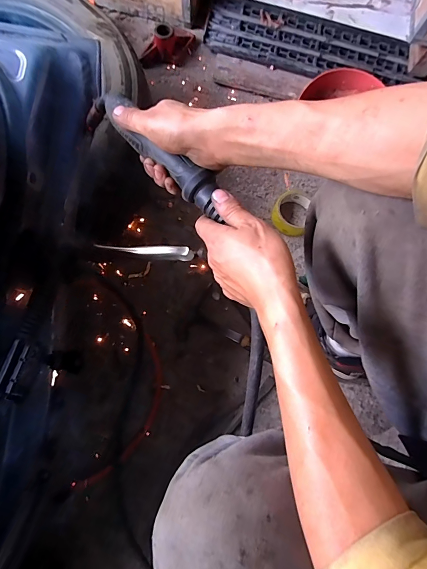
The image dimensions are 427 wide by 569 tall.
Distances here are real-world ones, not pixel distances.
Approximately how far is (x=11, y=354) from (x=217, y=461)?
0.239 m

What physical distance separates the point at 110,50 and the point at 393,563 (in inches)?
30.58

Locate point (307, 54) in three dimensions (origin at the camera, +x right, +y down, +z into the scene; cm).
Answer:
(24.6, -59.7, 87.7)

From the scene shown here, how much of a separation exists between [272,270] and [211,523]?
0.612 feet

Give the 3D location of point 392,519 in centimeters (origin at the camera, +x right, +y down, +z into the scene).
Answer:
(10.9, 14.3, 20.7)

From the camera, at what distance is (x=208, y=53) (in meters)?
0.884

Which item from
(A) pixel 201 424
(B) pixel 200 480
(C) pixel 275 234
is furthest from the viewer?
(A) pixel 201 424

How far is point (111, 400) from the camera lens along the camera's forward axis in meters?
0.666

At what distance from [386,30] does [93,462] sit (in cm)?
124.6

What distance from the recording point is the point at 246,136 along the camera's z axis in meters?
0.305

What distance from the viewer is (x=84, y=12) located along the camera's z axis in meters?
0.635

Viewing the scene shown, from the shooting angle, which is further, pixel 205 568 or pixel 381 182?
pixel 381 182

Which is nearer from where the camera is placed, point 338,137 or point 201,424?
point 338,137

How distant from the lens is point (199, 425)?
0.676 meters

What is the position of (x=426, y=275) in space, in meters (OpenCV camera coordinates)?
(0.187, -0.008, 0.299)

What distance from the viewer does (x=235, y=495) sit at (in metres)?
0.242

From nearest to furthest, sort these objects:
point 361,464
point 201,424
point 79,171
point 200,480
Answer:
point 361,464 < point 200,480 < point 79,171 < point 201,424

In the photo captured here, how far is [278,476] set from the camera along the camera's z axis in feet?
0.848

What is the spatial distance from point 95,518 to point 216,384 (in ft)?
1.054

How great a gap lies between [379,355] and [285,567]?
226mm

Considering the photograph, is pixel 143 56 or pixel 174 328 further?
pixel 143 56

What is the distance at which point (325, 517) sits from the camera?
211 millimetres

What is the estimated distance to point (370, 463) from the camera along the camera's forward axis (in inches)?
8.78
